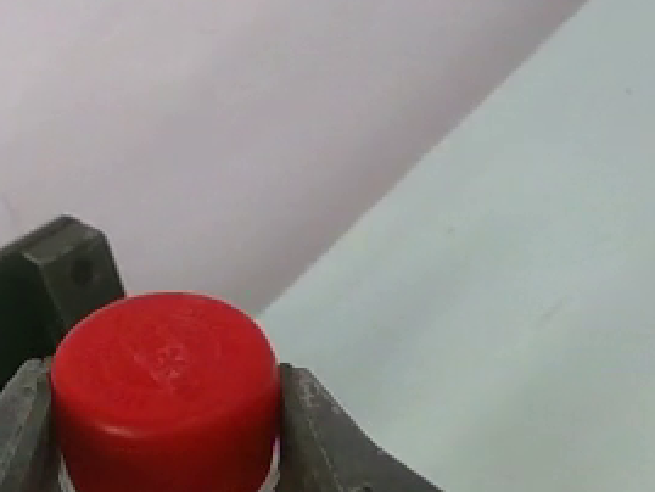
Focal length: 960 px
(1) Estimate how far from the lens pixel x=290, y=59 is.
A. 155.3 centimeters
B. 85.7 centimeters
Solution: B. 85.7 centimeters
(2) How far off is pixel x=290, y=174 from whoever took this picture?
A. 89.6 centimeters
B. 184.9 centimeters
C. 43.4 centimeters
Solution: A. 89.6 centimeters
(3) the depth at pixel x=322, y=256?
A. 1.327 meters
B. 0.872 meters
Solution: B. 0.872 meters
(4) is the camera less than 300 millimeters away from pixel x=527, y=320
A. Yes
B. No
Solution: B. No
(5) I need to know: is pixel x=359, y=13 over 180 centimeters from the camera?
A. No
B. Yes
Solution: A. No
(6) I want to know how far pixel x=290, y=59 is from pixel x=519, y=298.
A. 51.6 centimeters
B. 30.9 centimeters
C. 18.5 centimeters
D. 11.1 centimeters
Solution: B. 30.9 centimeters
